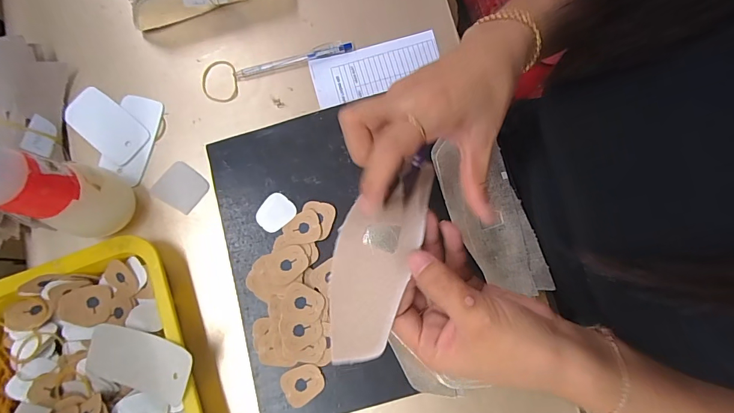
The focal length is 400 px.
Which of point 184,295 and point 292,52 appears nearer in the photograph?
point 184,295

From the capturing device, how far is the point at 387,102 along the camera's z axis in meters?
0.245

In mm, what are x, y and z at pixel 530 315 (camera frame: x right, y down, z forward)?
(96, 64, 234)

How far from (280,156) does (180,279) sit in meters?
0.170

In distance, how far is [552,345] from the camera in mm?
225

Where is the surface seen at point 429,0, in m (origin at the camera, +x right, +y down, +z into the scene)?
(0.077, -0.256, 0.493)

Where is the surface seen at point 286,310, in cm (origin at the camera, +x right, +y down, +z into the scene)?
(-7.6, 9.9, 37.6)

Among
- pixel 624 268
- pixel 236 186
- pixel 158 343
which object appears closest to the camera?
pixel 624 268

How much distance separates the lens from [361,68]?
46.4 centimetres

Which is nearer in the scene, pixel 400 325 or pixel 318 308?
pixel 400 325

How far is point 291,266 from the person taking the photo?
1.288 ft

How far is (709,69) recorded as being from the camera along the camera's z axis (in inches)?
7.46

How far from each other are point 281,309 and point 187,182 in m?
0.183

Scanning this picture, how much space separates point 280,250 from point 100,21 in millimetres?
365

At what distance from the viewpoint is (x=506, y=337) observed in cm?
22.1

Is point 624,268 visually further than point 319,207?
No

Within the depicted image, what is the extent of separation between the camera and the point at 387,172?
229 mm

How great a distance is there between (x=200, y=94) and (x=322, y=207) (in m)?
0.203

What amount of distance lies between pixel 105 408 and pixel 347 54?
0.435m

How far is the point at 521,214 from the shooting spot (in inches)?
16.01

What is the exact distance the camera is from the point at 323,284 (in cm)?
39.3

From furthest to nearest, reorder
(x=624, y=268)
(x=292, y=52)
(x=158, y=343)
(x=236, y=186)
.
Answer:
(x=292, y=52) > (x=236, y=186) > (x=158, y=343) > (x=624, y=268)

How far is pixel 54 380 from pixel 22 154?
222 mm
